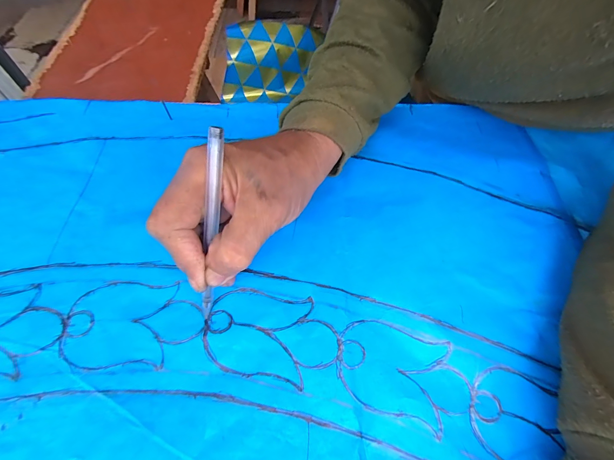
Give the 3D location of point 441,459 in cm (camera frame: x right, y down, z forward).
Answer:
(8.2, 13.9, 18.5)

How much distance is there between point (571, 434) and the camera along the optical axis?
17.2cm

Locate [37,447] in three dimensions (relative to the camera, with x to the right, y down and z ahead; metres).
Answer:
(-0.160, 0.129, 0.181)

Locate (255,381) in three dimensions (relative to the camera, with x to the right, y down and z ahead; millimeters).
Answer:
(-34, 101, 202)

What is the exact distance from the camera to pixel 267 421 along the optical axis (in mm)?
191

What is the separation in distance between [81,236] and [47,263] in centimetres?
2.9

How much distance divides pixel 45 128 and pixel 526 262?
0.449 metres

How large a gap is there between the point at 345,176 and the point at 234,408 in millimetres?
201

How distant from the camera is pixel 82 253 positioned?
0.238m

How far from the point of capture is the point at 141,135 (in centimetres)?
29.7

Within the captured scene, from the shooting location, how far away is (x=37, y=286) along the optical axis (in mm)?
223

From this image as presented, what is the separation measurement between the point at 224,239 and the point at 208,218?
2.1 cm

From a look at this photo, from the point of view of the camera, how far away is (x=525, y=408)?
20.0 cm

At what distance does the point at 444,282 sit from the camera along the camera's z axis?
235 mm

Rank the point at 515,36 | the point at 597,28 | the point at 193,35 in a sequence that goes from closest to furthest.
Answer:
the point at 597,28 < the point at 515,36 < the point at 193,35

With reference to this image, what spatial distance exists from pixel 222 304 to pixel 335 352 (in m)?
0.088

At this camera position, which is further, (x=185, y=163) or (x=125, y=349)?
(x=125, y=349)

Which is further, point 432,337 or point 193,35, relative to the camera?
point 193,35

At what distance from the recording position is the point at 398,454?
0.610 feet

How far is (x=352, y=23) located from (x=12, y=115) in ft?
1.110

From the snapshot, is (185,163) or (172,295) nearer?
(185,163)

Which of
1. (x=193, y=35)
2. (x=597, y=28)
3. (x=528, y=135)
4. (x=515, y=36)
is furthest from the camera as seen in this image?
(x=193, y=35)

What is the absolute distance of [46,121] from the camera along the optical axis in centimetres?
29.7
